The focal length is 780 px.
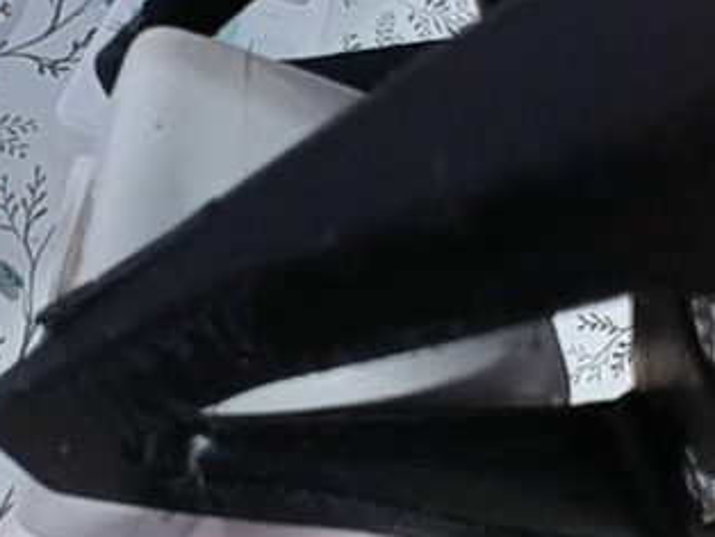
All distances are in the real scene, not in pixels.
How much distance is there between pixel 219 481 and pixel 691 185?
0.049 meters

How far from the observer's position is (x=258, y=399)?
71mm

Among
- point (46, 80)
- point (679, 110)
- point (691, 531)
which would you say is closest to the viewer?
point (679, 110)

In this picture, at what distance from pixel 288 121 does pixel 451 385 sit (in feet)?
0.122

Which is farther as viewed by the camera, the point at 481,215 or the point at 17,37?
the point at 17,37

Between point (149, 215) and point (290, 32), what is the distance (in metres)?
0.309

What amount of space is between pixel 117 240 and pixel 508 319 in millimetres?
43

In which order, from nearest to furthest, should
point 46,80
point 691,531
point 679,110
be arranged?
point 679,110 → point 691,531 → point 46,80

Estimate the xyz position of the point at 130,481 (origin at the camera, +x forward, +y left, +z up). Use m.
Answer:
(0.069, 0.021, -0.020)

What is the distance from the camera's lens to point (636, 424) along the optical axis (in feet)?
0.230

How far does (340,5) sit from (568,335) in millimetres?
202

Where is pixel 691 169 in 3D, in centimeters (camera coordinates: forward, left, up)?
(3.3, -1.5, 0.4)

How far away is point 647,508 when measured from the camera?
0.065m

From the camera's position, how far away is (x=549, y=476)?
6.9 centimetres

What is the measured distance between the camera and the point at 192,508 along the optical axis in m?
0.071

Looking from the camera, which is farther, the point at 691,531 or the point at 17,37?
the point at 17,37

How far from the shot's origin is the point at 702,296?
39mm

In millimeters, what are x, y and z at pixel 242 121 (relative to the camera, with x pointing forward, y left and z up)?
(88, 13, 17)

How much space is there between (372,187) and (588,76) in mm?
13

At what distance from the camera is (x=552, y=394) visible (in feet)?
0.268

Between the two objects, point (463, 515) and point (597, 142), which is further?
point (463, 515)

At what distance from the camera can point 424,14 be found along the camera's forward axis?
409 mm

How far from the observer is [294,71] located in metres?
0.101
